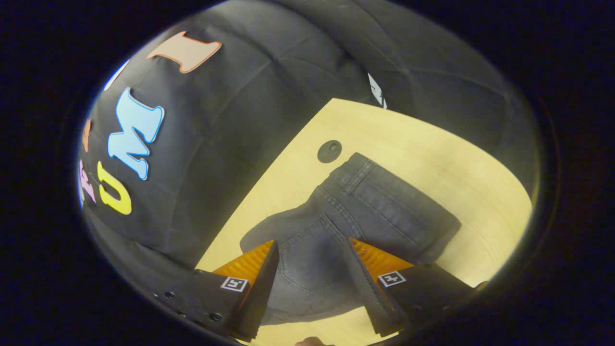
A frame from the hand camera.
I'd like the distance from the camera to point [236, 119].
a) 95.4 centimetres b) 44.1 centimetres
b
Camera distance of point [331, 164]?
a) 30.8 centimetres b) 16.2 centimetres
a
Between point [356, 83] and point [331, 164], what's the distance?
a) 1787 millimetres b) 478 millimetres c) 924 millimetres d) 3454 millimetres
b
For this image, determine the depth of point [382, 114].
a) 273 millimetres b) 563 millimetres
a
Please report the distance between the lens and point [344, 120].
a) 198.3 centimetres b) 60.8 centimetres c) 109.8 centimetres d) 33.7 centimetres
d
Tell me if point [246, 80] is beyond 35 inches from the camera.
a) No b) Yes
a
